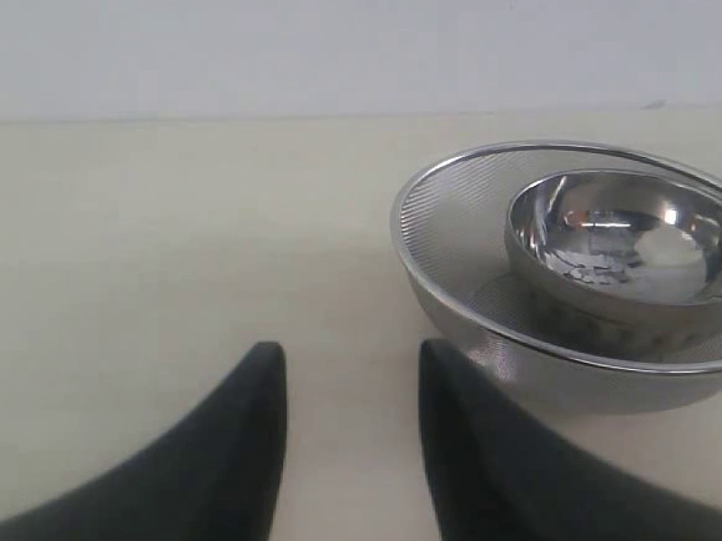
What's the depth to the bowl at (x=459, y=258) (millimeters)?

274 millimeters

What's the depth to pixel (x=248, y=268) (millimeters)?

408 millimeters

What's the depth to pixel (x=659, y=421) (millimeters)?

304 millimeters

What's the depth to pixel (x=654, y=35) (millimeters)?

603 millimeters

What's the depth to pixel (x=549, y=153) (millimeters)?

302 millimeters

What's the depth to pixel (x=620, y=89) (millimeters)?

636 millimeters

